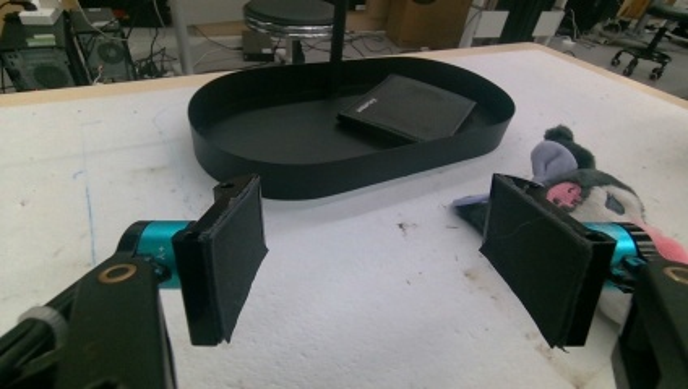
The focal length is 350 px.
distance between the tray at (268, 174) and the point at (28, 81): 52.5 inches
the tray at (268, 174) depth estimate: 8.8 inches
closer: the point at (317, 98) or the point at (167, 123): the point at (167, 123)
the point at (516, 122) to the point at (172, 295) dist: 13.9 inches
